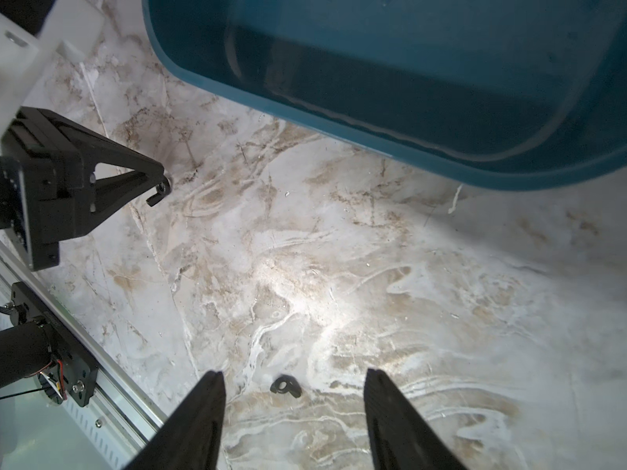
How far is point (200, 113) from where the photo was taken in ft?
0.71

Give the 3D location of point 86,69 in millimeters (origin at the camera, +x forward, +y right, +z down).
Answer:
(261, -241, -163)

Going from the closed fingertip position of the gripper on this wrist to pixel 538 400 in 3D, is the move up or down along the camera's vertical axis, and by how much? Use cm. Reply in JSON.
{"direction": "down", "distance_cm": 3.6}

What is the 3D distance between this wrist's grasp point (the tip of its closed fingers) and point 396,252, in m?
0.11

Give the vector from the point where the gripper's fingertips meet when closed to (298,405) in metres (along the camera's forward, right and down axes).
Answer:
(0.118, -0.006, 0.078)

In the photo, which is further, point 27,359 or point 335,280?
point 27,359

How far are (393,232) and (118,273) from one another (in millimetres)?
291

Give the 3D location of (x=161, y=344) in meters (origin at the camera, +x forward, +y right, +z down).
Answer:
(0.265, -0.160, 0.107)

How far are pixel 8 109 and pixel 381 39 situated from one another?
0.672ft

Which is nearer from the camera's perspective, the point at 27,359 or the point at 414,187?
the point at 414,187

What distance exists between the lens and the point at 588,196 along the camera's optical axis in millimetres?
140

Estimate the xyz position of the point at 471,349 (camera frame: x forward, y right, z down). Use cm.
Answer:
(16.5, 9.4, 6.4)

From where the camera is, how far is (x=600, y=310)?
0.470 feet

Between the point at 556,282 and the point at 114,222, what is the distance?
367 millimetres

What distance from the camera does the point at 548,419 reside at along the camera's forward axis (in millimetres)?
156

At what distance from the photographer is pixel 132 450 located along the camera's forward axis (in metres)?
0.30

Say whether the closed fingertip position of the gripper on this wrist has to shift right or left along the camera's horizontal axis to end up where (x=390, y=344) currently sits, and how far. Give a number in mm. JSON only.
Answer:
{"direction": "right", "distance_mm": 57}

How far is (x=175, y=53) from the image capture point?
14.4 centimetres

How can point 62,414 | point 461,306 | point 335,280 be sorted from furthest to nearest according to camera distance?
point 62,414 > point 335,280 > point 461,306

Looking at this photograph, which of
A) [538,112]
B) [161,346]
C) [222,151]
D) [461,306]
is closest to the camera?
[538,112]

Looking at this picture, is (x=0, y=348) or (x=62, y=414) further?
(x=62, y=414)

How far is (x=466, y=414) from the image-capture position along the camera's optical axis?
0.558ft

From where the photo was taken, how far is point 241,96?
0.13 metres

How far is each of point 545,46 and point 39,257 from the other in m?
0.29

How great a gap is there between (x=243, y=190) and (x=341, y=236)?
0.283 ft

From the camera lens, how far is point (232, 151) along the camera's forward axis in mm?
209

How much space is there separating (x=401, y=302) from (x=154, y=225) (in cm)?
23.3
